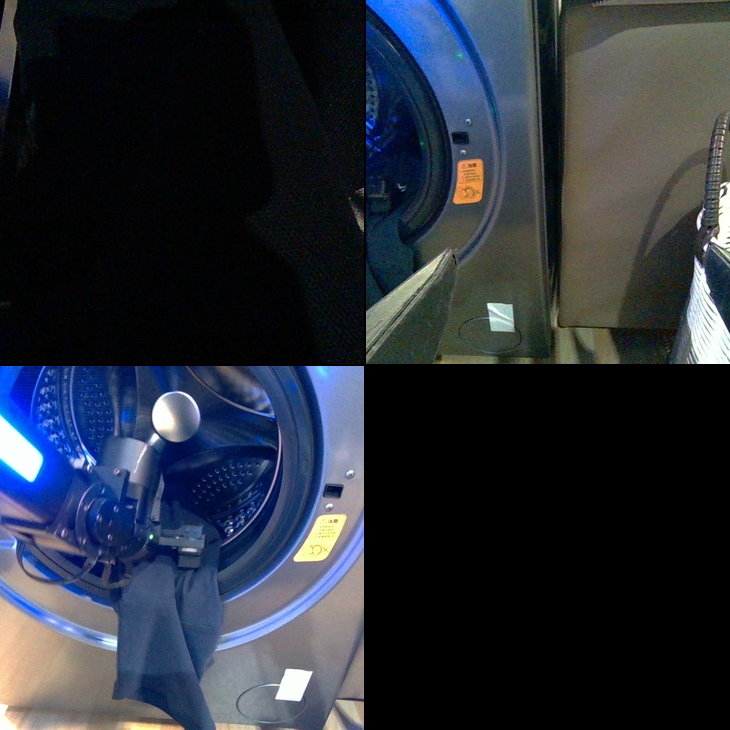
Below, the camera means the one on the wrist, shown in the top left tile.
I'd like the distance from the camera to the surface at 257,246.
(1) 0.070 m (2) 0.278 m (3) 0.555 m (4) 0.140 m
1
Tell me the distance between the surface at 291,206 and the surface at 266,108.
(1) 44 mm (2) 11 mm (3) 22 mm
3
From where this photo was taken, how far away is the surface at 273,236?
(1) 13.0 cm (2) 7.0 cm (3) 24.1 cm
2
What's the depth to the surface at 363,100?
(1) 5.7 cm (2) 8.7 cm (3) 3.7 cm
2
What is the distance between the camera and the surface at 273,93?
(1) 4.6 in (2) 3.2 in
2
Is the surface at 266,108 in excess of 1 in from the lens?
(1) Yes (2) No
1
